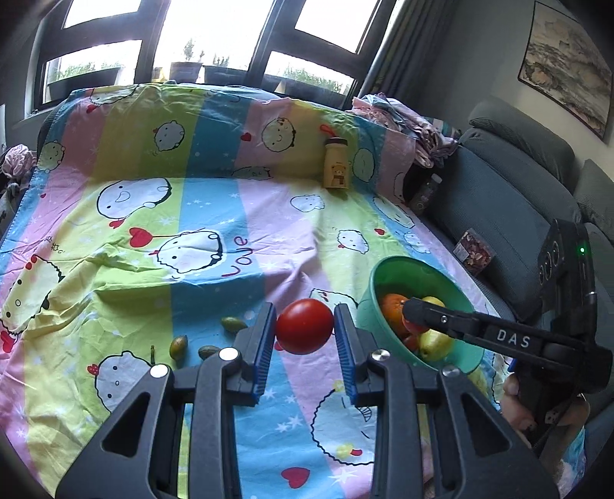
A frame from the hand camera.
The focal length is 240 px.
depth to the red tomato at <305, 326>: 11.3 cm
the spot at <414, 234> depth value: 62.0 cm
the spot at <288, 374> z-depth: 23.4 cm
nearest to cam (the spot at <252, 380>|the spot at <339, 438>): the spot at <252, 380>
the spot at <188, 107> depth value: 42.7 cm
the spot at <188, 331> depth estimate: 23.4 cm
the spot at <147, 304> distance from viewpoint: 22.0 cm
